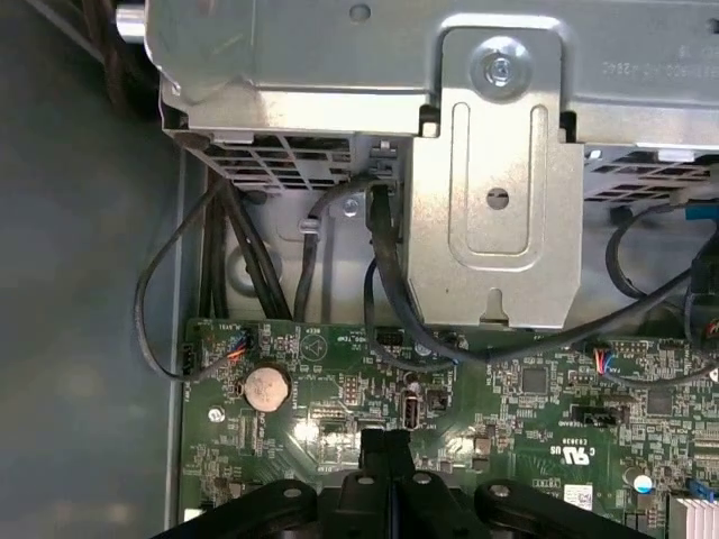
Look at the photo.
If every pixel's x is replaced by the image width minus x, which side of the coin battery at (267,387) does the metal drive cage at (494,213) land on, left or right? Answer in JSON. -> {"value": "left"}
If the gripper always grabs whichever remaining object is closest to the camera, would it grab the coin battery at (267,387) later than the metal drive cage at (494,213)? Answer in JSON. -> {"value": "yes"}
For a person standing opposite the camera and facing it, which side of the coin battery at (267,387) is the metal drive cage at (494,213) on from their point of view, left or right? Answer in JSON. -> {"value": "left"}
